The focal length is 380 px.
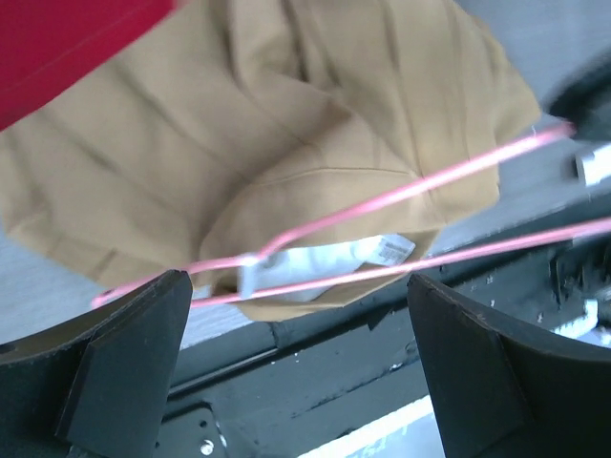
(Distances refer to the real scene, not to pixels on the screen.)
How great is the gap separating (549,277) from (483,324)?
437 mm

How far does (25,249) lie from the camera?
0.266m

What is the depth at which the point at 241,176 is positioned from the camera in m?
0.261

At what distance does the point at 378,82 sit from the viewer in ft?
0.884

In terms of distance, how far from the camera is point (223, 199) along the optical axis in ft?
0.863

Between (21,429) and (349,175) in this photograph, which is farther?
(349,175)

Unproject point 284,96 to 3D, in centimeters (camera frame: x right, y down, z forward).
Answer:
(-1.5, -9.3, 25.8)

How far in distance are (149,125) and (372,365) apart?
295mm

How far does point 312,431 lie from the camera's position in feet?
1.171

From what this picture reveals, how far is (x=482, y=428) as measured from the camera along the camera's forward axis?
87mm

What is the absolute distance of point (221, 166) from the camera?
259 millimetres

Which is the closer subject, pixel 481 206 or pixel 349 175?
pixel 349 175

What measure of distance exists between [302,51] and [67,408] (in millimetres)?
246

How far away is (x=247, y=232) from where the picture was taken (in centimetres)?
20.7

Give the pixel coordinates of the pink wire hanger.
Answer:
(477, 248)

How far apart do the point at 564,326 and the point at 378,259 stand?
32.8 cm

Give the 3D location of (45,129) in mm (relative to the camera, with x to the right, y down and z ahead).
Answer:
(-158, -62, 225)

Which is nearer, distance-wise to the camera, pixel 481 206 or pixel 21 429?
pixel 21 429
